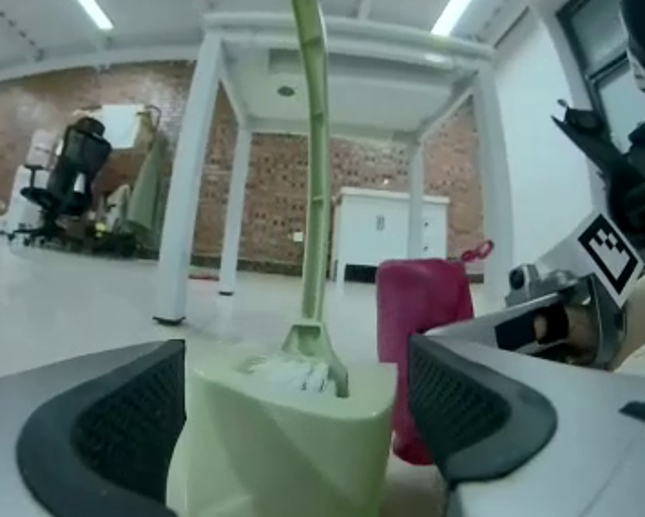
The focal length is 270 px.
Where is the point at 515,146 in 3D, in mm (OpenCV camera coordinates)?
(2052, -1081, 2408)

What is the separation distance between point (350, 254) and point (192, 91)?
1970 mm

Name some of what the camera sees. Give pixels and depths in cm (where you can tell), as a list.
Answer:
- handle (317, 140): 18.3 cm
- holder (279, 485)

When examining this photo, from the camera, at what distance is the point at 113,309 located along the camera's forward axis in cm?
53.7

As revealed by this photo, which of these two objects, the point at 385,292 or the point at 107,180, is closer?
the point at 385,292

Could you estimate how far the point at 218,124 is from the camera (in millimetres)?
2581

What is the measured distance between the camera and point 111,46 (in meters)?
2.409

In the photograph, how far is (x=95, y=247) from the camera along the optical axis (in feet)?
6.664

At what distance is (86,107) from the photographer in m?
2.091

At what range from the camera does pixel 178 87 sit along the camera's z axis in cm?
251.6

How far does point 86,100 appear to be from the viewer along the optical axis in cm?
234.3

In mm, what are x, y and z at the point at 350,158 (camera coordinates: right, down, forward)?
(312, -1049, 2764)

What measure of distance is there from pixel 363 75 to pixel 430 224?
2095mm

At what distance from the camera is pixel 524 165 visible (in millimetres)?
2313

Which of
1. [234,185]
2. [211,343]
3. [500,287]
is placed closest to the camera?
[211,343]

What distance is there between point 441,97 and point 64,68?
478.8 centimetres

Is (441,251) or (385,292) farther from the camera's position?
(441,251)

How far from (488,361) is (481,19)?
150.62 inches
